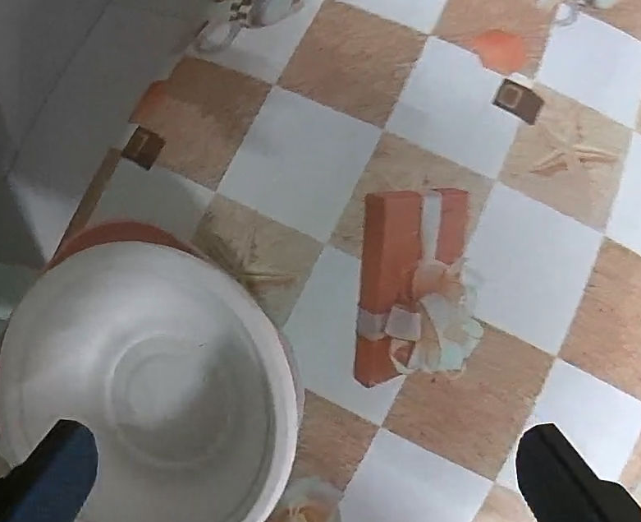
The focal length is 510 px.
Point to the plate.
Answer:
(119, 236)

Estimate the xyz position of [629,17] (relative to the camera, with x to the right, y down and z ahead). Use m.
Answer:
(0.191, -0.150, 0.242)

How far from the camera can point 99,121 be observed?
2.948 feet

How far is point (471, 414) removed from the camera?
0.22 meters

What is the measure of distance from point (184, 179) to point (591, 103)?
222mm

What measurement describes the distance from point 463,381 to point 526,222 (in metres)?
0.08

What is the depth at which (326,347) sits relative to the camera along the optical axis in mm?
232

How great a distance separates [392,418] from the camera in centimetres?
22.4

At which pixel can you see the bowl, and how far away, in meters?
(152,408), 0.216 meters

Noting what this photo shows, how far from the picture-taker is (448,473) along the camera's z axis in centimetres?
21.6

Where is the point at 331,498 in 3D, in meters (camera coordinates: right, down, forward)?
(0.006, 0.112, 0.220)

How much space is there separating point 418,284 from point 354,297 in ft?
0.10

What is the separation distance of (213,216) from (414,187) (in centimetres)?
10.0

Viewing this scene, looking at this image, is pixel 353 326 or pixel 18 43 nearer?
pixel 353 326

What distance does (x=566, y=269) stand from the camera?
0.23 meters

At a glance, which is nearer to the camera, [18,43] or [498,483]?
[498,483]

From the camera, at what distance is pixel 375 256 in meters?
0.24

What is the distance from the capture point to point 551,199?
0.23m
